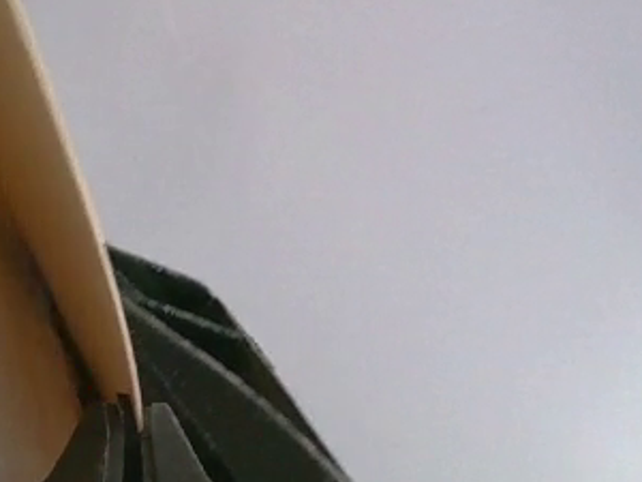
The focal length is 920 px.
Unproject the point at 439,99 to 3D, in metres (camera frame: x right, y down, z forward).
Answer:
(0.090, -0.112, 0.777)

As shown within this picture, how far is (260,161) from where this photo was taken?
776mm

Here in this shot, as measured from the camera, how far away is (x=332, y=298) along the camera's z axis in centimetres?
80.9

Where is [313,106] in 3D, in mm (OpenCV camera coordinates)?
(-10, -109, 769)

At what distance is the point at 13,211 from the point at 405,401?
27.71 inches

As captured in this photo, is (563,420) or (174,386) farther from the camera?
(563,420)

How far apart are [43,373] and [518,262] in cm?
68.4

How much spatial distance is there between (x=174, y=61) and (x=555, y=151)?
12.41 inches

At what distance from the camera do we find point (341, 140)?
77.7cm

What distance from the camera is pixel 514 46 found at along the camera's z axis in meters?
0.770

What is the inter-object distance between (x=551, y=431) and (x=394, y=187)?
0.262m

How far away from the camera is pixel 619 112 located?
787mm

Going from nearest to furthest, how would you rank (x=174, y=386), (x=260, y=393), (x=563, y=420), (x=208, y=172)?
(x=174, y=386), (x=260, y=393), (x=208, y=172), (x=563, y=420)

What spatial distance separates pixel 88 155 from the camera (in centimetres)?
76.0

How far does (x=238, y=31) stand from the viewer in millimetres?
748

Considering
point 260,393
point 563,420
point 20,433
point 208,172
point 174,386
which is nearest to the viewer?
point 20,433

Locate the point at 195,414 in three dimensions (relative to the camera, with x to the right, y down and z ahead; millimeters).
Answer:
(-31, 43, 225)

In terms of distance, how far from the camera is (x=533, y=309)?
32.42 inches

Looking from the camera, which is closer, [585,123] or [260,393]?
[260,393]

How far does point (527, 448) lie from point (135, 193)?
1.358 ft

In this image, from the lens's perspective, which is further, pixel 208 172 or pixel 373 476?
pixel 373 476

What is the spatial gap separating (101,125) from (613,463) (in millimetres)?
538

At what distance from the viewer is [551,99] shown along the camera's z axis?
2.565 ft
